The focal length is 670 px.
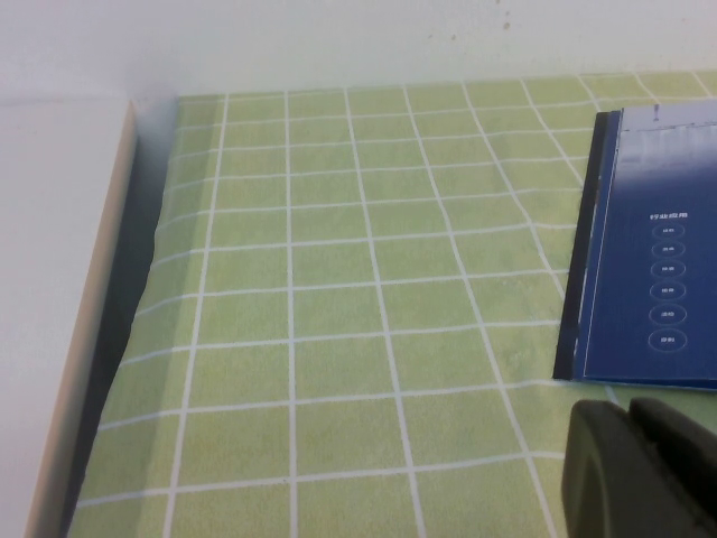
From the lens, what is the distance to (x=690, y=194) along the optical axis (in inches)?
15.86

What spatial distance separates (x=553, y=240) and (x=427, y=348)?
121mm

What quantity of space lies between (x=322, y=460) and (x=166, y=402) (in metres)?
0.079

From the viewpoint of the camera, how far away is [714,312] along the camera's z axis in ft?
1.058

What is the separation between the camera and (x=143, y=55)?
539mm

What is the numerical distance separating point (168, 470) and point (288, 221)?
18.4 cm

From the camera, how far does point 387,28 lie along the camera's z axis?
546 mm

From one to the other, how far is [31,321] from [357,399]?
0.178 meters

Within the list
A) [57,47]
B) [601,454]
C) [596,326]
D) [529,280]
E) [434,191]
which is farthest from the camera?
[57,47]

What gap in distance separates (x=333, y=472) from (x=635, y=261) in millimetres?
201

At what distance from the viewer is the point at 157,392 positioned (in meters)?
0.318

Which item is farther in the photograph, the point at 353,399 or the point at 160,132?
the point at 160,132

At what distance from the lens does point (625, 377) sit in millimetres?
308

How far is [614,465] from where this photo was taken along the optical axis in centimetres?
8.8

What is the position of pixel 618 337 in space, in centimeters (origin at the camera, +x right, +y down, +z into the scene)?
(12.7, 2.9, 32.6)

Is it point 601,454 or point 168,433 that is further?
point 168,433

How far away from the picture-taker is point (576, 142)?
49.4 centimetres

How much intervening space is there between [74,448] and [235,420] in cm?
8.1

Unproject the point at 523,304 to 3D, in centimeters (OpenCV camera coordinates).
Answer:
(9.0, 1.4, 36.1)

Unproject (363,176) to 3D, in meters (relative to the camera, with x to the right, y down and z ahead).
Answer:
(0.006, -0.070, 0.464)

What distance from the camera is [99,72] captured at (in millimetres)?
544

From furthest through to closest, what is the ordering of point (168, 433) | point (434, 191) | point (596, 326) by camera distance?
point (434, 191) → point (596, 326) → point (168, 433)
